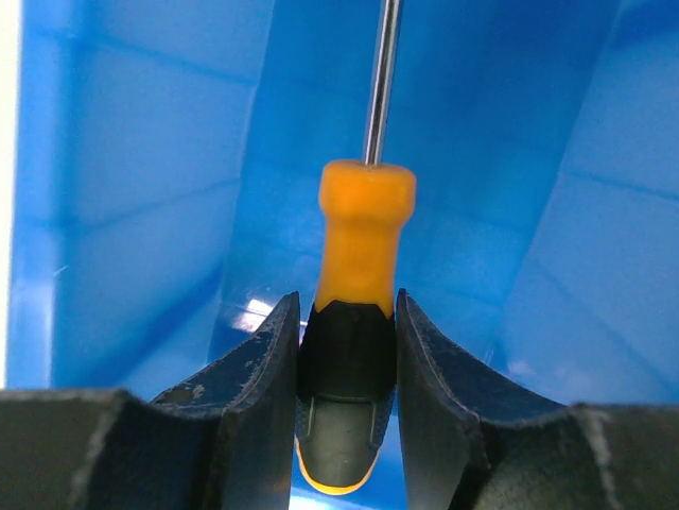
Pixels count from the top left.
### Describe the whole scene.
Two dark gripper fingers are around the handle of an orange and black screwdriver, whose metal shaft points toward the top of the view. Behind it is the inside of a blue container with smooth, slightly shiny walls.

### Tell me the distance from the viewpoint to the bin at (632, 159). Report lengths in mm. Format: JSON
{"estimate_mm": 134}

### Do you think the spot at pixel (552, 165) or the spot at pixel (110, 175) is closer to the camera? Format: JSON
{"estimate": "spot at pixel (110, 175)"}

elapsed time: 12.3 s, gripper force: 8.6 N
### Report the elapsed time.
12.3 s

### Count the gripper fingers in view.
There are two gripper fingers.

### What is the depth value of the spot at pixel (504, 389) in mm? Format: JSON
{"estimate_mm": 77}

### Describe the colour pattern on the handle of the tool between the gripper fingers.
Orange and black sections

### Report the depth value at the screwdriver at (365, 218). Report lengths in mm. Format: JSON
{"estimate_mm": 120}

